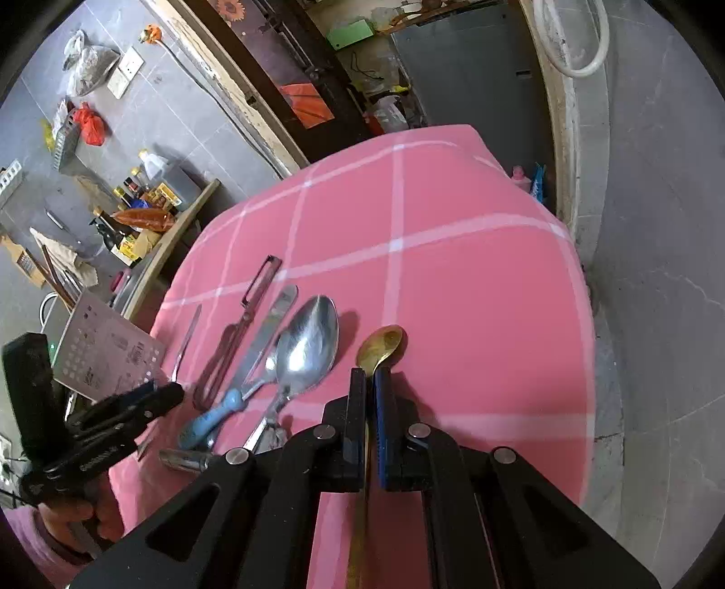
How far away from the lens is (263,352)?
0.189 m

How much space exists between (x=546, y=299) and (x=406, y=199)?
0.116 metres

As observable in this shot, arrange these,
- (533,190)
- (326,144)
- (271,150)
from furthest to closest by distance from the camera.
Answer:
(326,144)
(533,190)
(271,150)

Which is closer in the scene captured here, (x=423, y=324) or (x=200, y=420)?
(x=423, y=324)

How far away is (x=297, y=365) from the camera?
13.9 cm

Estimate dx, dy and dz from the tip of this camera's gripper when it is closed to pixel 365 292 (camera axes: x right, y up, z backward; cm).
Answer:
(0.0, 4.4, -3.4)

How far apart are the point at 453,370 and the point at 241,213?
0.316 m

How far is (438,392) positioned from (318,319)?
0.069 m

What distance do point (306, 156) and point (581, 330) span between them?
79.0 cm

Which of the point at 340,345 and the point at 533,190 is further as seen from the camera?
the point at 533,190

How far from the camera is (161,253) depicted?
0.545 metres

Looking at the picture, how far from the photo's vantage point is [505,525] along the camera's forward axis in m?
0.042

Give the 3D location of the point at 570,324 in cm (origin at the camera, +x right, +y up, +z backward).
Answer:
(8.8, -0.8, -9.6)

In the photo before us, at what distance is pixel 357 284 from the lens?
0.171 m

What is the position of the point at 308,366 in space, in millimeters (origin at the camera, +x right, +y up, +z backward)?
(-28, -31, -138)

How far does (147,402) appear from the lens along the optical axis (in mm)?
149

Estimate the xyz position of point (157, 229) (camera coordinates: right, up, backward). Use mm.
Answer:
(-625, 233, -653)

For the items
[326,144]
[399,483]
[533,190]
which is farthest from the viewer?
[326,144]

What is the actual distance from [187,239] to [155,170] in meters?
0.259

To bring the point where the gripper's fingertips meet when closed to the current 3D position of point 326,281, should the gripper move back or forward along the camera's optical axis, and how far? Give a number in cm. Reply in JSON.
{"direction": "forward", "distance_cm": 6.0}

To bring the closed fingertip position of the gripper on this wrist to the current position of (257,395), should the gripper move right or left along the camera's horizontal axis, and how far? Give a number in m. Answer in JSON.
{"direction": "left", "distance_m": 0.072}

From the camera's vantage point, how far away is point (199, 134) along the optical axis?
0.561m

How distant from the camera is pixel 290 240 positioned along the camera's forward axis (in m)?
0.235

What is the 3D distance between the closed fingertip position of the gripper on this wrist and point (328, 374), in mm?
22

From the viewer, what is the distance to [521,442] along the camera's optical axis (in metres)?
0.081

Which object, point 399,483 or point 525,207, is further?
point 525,207

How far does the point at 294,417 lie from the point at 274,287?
12.2 centimetres
